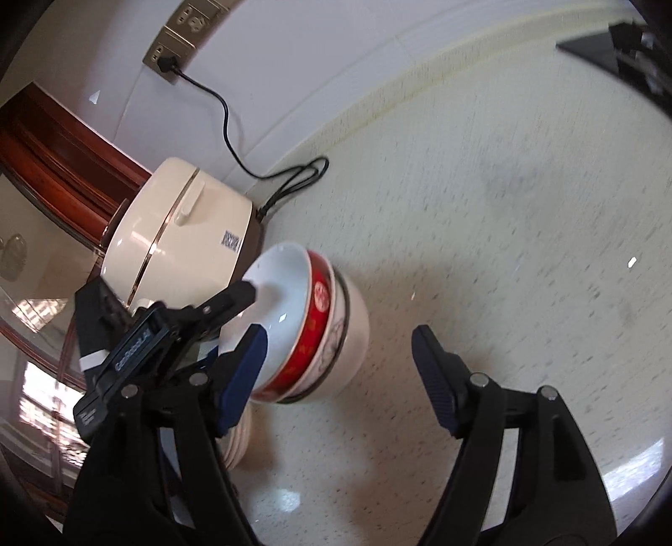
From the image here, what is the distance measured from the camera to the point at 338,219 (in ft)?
0.885

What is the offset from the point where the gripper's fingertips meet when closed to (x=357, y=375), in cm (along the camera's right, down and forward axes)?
(1.2, 3.8, 3.7)

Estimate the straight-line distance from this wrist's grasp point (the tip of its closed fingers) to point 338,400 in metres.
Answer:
0.068

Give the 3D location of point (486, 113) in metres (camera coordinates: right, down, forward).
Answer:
(0.146, -0.152, 0.193)

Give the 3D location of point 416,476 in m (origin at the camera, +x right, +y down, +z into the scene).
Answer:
(0.043, 0.117, 0.104)

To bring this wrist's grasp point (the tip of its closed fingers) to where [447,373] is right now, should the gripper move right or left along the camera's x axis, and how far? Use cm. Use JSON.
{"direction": "right", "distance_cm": 3.6}

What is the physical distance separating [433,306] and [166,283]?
275mm

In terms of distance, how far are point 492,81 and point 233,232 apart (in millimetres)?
378

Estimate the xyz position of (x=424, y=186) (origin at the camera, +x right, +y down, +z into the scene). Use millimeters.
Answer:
(75, -70, 209)

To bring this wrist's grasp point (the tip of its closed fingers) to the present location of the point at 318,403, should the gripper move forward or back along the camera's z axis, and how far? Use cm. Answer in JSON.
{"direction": "forward", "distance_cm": 4.5}

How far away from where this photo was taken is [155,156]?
37.9 cm

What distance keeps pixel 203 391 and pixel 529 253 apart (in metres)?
0.173

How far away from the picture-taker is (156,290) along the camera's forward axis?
24.6 centimetres

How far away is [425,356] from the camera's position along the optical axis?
0.304 feet

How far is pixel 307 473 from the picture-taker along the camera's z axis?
145mm

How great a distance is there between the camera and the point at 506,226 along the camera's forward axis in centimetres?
14.2

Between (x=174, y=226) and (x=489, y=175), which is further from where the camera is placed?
(x=174, y=226)

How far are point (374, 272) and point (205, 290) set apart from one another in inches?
7.95

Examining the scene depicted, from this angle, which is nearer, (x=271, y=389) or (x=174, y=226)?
(x=271, y=389)

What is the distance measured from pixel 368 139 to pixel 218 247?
0.239m

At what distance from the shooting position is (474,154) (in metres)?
0.184

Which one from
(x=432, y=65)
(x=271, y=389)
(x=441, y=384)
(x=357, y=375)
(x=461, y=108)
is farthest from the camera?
(x=432, y=65)

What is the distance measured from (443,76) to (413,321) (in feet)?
1.107

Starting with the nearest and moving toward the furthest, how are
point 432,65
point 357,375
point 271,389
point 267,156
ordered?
point 271,389, point 357,375, point 432,65, point 267,156

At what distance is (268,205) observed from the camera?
378mm

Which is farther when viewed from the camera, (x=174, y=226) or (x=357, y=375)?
(x=174, y=226)

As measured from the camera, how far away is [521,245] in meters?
0.130
